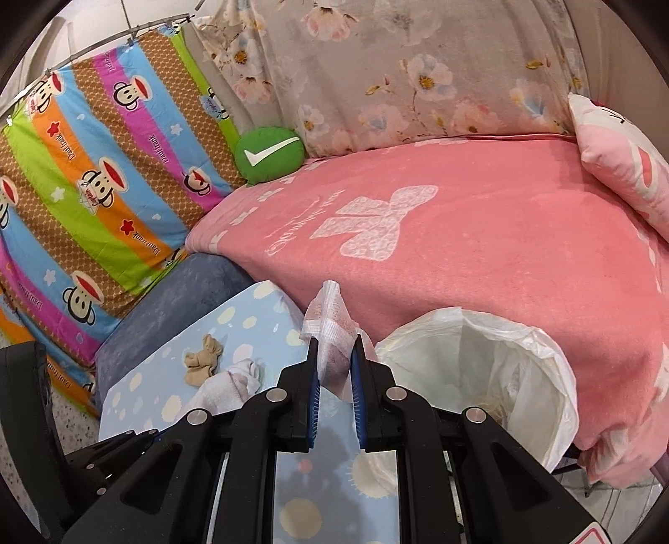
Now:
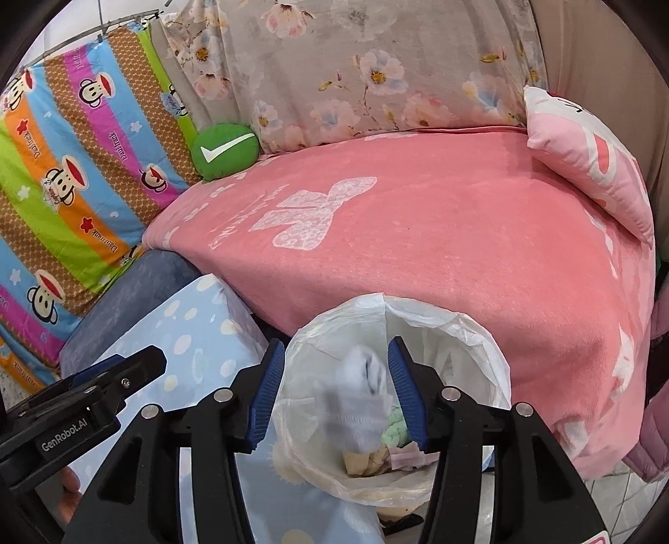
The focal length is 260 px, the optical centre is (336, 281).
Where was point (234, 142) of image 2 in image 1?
[278, 146]
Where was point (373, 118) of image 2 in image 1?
[422, 124]
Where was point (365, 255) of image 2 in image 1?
[440, 268]
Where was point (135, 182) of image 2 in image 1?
[177, 184]
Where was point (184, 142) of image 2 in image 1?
[226, 145]
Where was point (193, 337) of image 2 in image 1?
[255, 346]
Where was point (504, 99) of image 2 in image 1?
[549, 106]
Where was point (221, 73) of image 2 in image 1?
[262, 77]
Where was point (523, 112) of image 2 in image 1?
[568, 120]
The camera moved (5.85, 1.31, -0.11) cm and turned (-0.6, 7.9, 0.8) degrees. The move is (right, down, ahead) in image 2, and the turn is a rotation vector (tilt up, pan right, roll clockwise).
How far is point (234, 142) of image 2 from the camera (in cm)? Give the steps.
Match in image 1: (278, 146)
Lens distortion: too large to triangulate
Estimated depth ≈ 106.7 cm
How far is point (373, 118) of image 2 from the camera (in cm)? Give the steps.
Match in image 1: (422, 124)
Lens distortion: too large to triangulate
Estimated depth ≈ 79.6 cm
